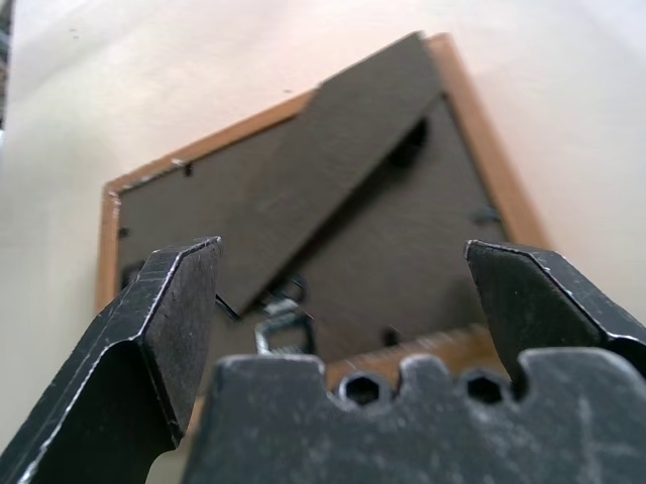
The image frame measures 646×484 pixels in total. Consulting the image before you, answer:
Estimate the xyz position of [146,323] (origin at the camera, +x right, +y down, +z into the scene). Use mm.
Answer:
(-26, 12, 60)

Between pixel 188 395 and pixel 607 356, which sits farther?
pixel 188 395

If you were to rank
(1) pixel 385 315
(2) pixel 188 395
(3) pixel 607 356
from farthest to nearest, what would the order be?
1. (1) pixel 385 315
2. (2) pixel 188 395
3. (3) pixel 607 356

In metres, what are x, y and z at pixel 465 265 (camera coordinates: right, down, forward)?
(0.043, 0.007, 0.114)

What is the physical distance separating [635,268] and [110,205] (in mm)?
211

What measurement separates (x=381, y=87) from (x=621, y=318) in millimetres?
98

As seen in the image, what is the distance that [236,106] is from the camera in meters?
0.213

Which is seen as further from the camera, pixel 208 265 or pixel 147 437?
pixel 208 265

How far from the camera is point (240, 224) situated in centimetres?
14.6

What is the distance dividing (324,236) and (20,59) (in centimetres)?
35.0

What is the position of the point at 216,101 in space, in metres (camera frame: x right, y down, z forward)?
(-0.056, -0.078, 0.221)

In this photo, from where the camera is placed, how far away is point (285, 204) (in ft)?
0.455

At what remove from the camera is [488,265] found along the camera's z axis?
9.1 cm

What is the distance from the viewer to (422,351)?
0.358 feet

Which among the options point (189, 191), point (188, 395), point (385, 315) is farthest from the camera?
point (189, 191)

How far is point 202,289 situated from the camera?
8.6 centimetres

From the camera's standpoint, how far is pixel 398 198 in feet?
0.427

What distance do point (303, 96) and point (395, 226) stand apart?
8.0cm

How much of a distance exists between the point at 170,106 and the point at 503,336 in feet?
0.722

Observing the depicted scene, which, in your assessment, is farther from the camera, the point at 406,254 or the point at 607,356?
the point at 406,254

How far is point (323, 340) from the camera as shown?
122 millimetres

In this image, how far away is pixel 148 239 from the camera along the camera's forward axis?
0.570 feet

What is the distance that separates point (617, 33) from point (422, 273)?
12.9cm
